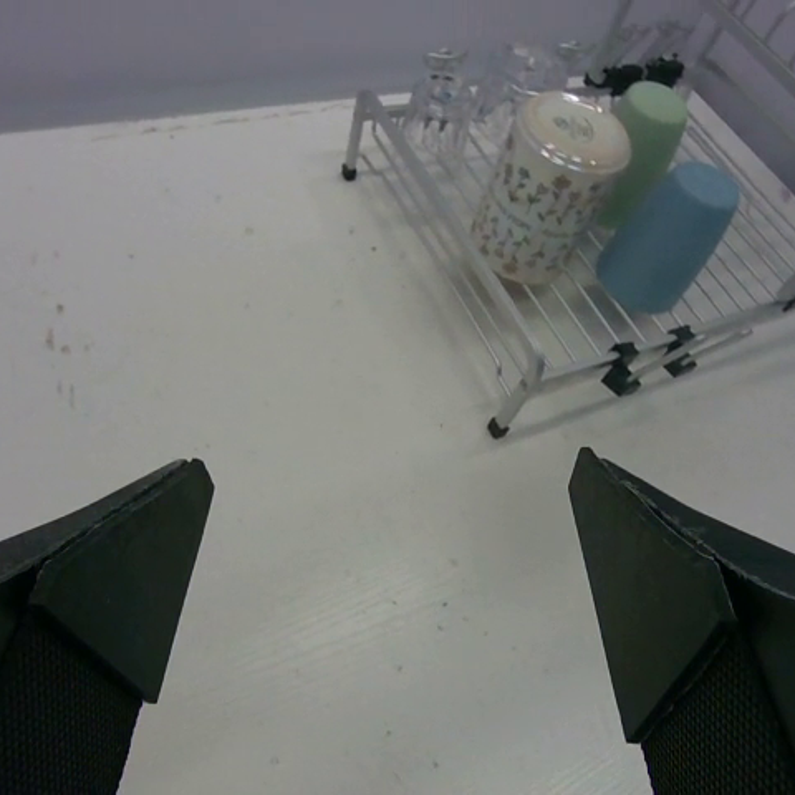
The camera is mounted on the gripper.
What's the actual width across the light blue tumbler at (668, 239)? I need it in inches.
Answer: Maybe 2.7 inches.
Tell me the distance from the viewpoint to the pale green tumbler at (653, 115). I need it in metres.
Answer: Maybe 0.507 metres.
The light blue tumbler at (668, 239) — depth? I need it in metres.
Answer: That's 0.486 metres.
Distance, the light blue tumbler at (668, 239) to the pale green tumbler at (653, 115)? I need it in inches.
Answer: 4.2 inches
